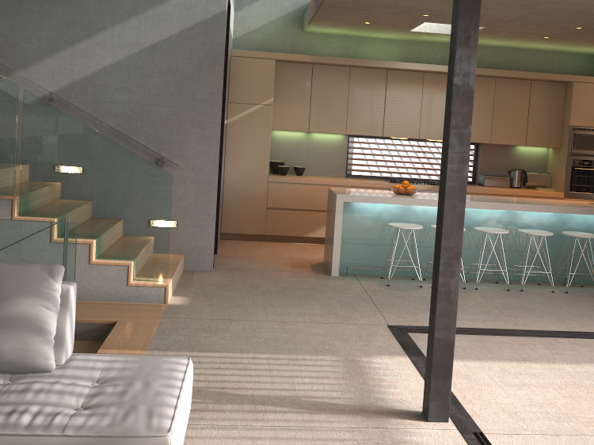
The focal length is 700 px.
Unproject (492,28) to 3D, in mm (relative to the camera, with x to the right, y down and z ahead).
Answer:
(2384, -2373, 8330)

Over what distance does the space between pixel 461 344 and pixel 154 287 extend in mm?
2608

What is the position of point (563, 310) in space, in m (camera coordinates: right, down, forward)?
(2.56, 0.85, 6.70)

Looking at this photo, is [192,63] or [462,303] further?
[192,63]

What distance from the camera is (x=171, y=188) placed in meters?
6.09

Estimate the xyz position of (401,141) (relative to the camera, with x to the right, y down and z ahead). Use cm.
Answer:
(156, -121, 1033)

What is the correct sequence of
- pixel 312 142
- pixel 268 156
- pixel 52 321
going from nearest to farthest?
pixel 52 321 → pixel 268 156 → pixel 312 142

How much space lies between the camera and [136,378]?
3.31 meters

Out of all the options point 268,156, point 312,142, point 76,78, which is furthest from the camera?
point 312,142

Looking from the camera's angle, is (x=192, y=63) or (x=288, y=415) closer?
(x=288, y=415)

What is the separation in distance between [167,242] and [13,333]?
2903 millimetres

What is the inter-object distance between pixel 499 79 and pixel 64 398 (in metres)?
8.23

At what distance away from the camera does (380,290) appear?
709 cm

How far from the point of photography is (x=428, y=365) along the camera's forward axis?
3998 millimetres

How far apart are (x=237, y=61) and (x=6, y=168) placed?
405 centimetres

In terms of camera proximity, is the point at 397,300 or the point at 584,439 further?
the point at 397,300

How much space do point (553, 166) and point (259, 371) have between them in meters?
7.10

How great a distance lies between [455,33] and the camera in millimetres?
3695

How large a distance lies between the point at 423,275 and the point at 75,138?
4034 millimetres

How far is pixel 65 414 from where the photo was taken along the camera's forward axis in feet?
9.39

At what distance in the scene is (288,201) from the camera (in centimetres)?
957

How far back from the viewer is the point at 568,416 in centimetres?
421

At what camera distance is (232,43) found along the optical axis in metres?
9.82
